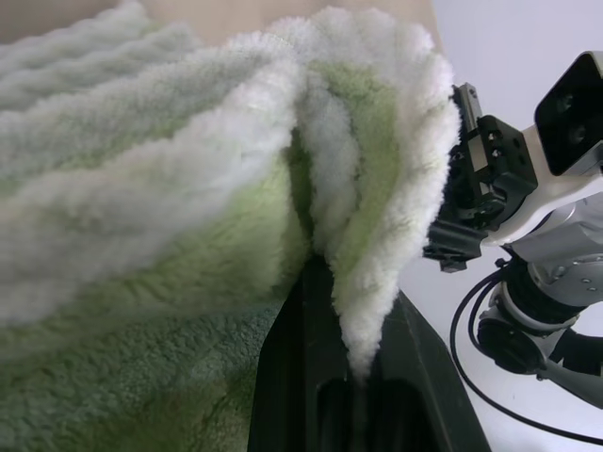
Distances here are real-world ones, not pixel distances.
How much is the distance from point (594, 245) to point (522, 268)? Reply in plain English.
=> Estimated: 7.2 centimetres.
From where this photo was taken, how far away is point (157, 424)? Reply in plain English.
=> Estimated at 7.4 centimetres.
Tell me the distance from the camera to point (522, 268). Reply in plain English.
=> The camera is 28.7 centimetres from point (522, 268).
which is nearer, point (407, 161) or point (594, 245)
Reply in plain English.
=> Point (407, 161) is closer.
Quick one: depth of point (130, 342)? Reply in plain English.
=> 7.3 centimetres or so.
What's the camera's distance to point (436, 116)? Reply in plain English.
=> Close to 6.0 centimetres.
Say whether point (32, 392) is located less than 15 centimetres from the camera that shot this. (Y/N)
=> Y
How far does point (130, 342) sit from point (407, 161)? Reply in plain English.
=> I get 6.2 centimetres.
